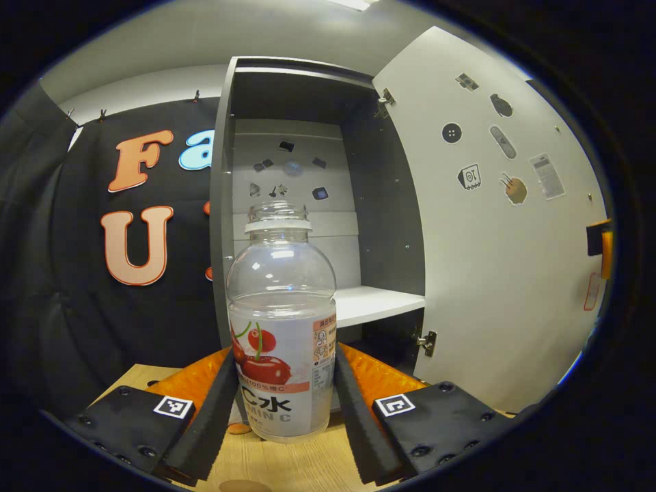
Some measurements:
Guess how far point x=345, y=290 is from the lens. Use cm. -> 55.3
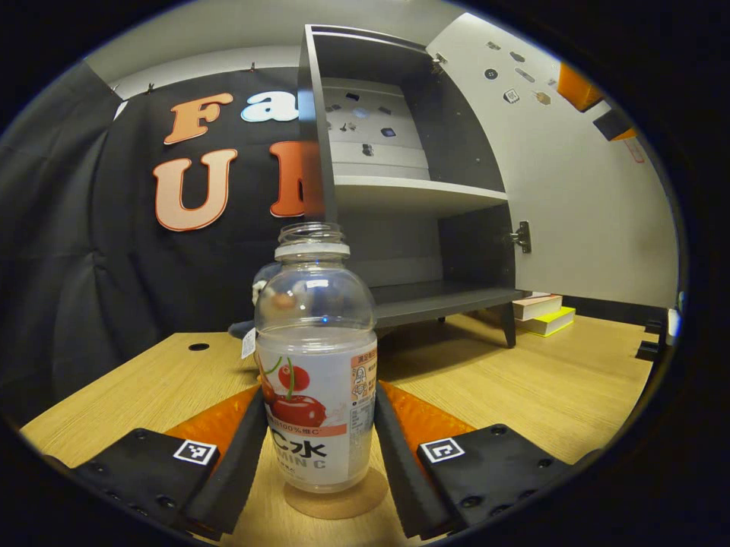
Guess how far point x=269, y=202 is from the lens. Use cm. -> 67.0
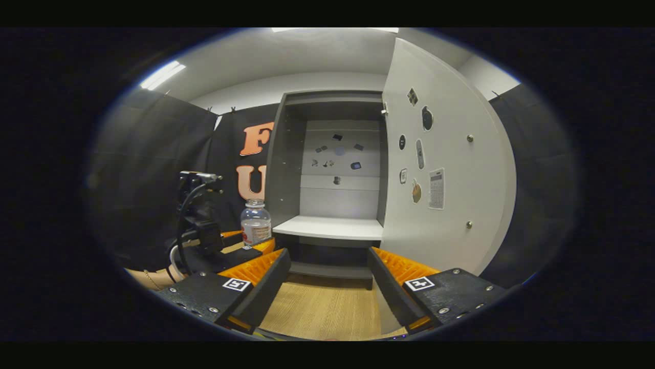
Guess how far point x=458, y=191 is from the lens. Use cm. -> 12.7
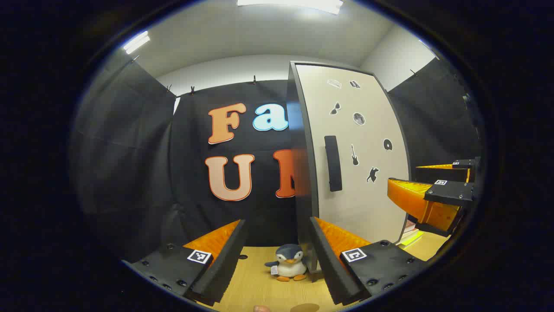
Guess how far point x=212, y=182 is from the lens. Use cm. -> 78.2
